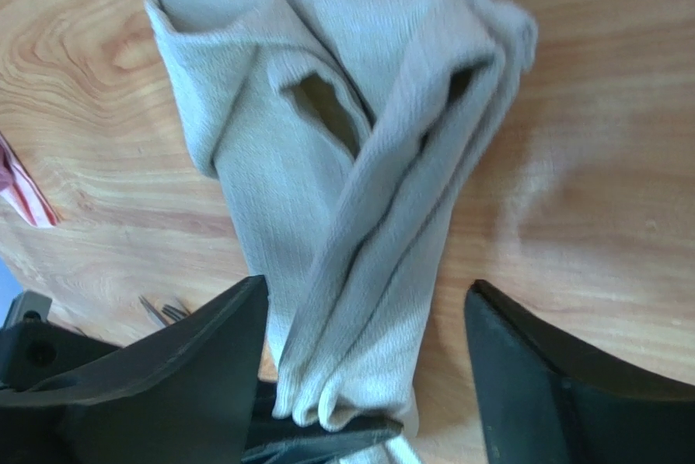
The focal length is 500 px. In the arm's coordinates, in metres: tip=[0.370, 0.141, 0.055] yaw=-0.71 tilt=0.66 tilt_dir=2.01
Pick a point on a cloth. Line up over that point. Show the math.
Cloth: pixel (345, 75)
Going straight down, the gripper lands at: (365, 286)
Error right in the image ≈ -0.024 m
Error up in the image ≈ 0.051 m
Image right, in the arm's axes = (cos(yaw), sin(yaw)) = (cos(-0.71), sin(-0.71)) = (0.758, -0.652)
Image up, in the arm's axes = (-sin(yaw), cos(yaw)) = (0.652, 0.758)
Move = error right × image right + error up × image up = -0.024 × (0.758, -0.652) + 0.051 × (0.652, 0.758) = (0.015, 0.054) m
Goal = tip + move = (0.370, 0.141) + (0.015, 0.054) = (0.385, 0.195) m
Length of the move = √(0.015² + 0.054²) = 0.056 m
Lined up already (within 0.02 m)? 0.056 ≥ 0.02, so no
